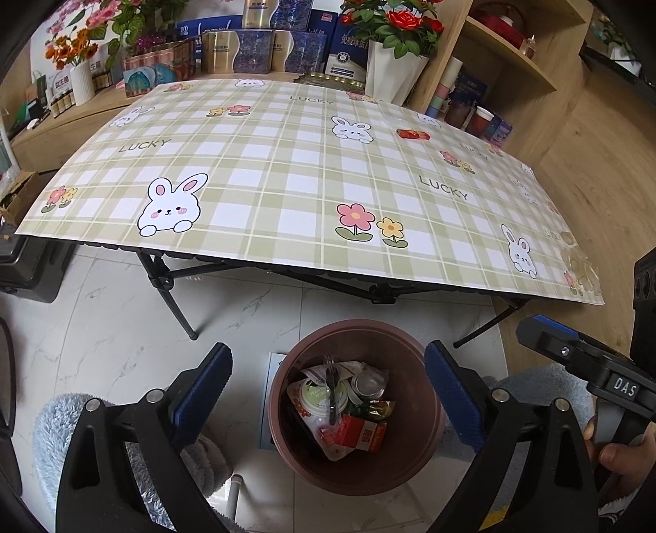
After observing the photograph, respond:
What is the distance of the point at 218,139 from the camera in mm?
300

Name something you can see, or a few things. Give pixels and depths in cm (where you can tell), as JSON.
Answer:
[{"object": "clear crumpled film", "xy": [580, 267]}, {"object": "crinkled gold wrapper", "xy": [375, 408], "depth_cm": 40.8}, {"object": "small red wrapper", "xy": [412, 134], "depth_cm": 41.9}, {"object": "bin", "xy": [357, 468], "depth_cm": 31.5}, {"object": "red carton", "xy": [361, 435], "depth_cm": 36.4}, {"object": "table", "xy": [287, 172], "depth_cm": 28.0}]

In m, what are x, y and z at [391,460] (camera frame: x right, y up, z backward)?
(0.104, -0.300, -0.310)

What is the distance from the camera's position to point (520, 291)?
26.3cm

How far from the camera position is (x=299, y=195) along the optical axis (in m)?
0.26

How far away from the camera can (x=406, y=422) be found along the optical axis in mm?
377

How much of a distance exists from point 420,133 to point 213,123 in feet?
1.33

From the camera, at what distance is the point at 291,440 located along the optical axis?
0.32 meters

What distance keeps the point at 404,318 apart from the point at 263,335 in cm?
44.2

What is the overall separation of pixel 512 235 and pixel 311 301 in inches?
22.45

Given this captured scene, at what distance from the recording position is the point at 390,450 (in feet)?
1.13

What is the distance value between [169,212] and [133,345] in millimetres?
581

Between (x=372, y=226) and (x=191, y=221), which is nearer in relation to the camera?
(x=191, y=221)

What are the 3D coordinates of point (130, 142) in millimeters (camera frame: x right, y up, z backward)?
(-313, 209, -272)

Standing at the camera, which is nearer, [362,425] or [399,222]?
[399,222]

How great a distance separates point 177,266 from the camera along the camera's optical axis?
0.70m

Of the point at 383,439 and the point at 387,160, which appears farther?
the point at 383,439

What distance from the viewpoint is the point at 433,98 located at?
578mm
